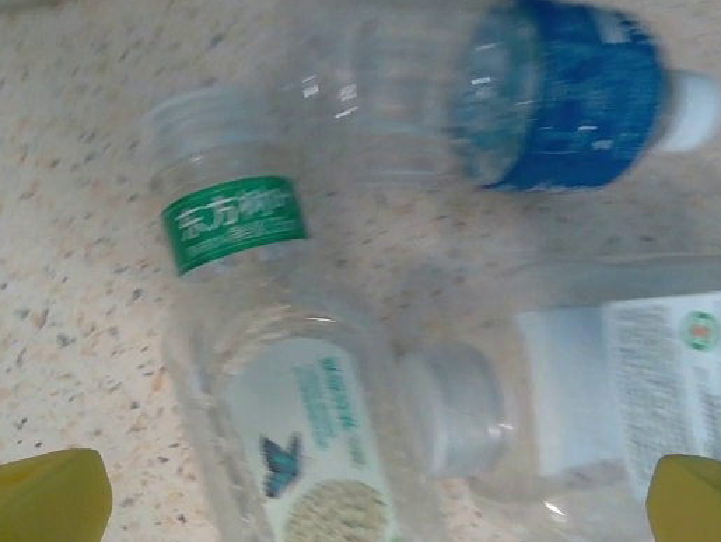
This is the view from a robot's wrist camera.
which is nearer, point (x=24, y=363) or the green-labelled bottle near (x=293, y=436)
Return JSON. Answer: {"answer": "green-labelled bottle near (x=293, y=436)"}
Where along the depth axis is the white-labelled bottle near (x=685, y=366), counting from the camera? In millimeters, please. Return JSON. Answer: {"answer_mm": 168}
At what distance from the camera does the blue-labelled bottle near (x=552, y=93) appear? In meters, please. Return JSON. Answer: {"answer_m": 0.158}
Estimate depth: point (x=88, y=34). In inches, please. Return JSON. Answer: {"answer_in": 7.4}
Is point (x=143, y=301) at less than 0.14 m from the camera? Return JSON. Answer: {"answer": false}
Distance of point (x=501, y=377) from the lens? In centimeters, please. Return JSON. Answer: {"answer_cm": 15.8}
